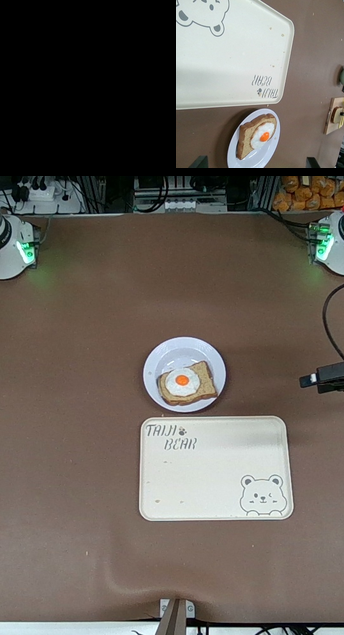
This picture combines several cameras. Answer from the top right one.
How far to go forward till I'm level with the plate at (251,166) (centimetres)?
Along where the gripper points, the separation between its tips and the plate at (251,166) is 34.0 centimetres.
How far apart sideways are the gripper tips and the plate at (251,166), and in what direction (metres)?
The side-to-side move that centers the gripper on the plate at (251,166) is 0.041 metres to the left.
